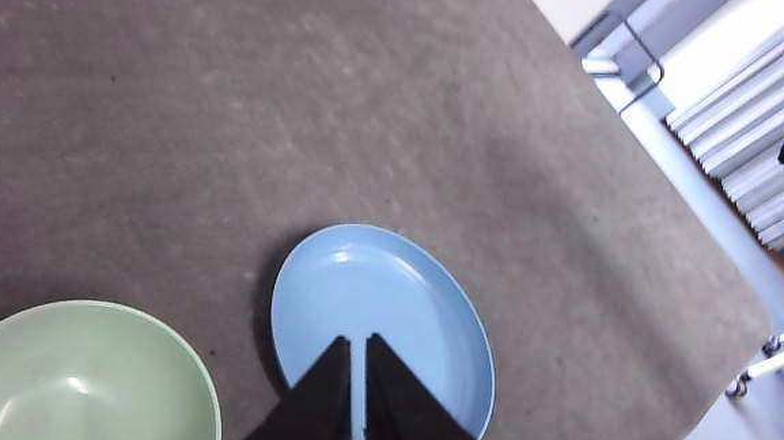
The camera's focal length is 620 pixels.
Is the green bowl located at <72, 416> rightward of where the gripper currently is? no
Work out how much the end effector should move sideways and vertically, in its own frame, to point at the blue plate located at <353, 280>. left: 0.6 cm, down: 16.8 cm
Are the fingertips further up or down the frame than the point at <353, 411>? up
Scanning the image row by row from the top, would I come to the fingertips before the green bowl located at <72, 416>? yes
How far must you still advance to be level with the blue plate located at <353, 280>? 35.6 cm
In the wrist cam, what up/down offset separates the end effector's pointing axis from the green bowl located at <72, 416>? down: 16.5 cm
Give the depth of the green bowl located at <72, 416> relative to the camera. 35.3 cm
